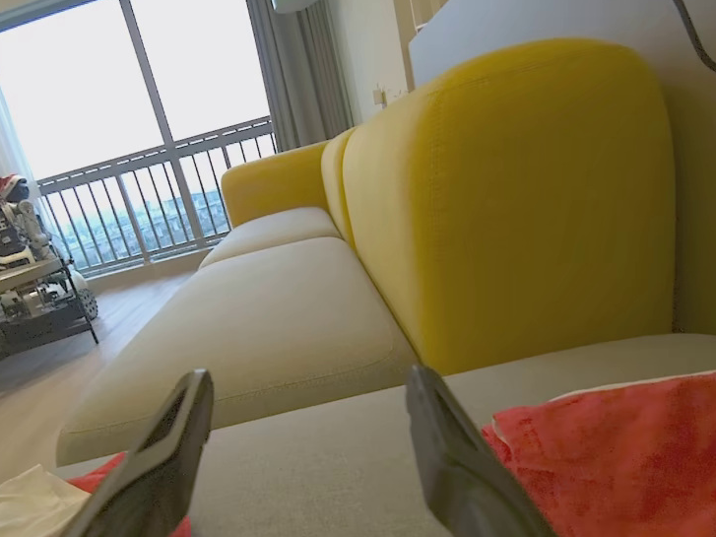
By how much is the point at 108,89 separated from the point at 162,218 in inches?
34.31

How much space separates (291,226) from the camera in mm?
1830

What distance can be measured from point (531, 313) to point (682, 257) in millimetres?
164

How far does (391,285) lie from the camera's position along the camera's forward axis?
0.818 meters

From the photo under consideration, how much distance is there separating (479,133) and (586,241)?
0.157 metres

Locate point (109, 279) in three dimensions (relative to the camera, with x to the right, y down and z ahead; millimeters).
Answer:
(-1659, 66, 3108)

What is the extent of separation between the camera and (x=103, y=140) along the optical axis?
306.6 centimetres

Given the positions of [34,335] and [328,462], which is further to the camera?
[34,335]

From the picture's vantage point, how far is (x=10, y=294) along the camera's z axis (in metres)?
2.336

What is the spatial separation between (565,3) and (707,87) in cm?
27.5

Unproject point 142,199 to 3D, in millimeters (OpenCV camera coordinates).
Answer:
(-1430, -464, 3136)

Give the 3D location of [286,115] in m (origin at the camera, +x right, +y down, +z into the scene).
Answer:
(-0.436, -0.925, 2.982)

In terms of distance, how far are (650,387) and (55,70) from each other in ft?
11.920

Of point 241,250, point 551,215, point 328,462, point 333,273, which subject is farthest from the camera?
point 241,250

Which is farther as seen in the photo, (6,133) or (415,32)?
(6,133)

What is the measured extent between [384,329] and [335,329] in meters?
0.078

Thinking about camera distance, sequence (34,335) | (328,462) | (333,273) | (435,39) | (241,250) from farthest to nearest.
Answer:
(34,335)
(241,250)
(435,39)
(333,273)
(328,462)

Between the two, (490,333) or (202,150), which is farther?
(202,150)

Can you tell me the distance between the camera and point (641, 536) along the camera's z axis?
0.784 feet

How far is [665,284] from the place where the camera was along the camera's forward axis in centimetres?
54.0

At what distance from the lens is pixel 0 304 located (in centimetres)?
225.4

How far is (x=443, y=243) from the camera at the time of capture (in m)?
0.563

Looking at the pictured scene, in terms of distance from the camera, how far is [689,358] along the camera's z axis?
460 mm
